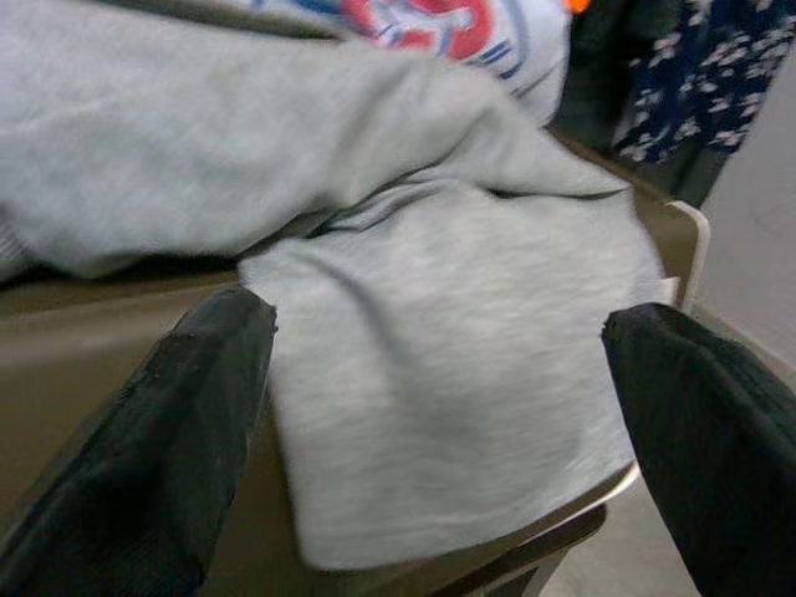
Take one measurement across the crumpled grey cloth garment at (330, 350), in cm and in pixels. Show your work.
Real span ~ 20.4 cm
Edges: (330, 569), (332, 40)
Span in the image = sqrt((332 - 330)**2 + (569 - 40)**2) = 529 px
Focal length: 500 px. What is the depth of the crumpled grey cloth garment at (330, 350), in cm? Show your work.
Depth = focal length * real span / span in the image = 500 * 20.4 / 529 = 19.3 cm
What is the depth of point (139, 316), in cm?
15.7
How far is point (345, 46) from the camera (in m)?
0.189
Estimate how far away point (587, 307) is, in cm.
20.1
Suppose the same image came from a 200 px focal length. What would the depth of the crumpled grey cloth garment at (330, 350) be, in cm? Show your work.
Depth = focal length * real span / span in the image = 200 * 20.4 / 529 = 7.7 cm
